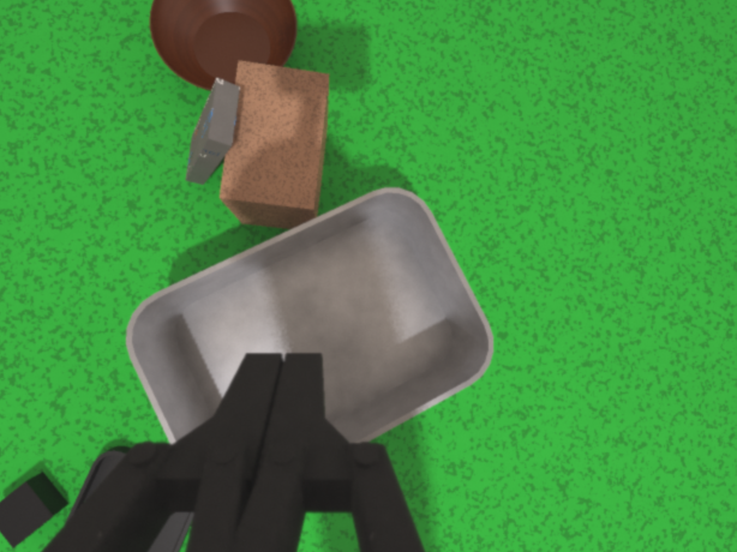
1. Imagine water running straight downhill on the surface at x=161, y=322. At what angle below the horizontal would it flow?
90°.
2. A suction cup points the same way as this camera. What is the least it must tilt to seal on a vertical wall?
81°.
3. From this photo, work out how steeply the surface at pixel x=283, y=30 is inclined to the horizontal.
46°.
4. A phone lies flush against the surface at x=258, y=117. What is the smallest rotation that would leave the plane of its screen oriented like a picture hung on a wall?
90°.
